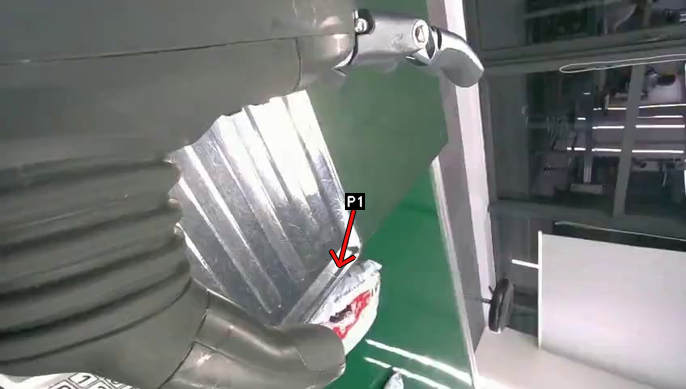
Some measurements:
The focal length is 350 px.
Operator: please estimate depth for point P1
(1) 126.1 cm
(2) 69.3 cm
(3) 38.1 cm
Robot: 3
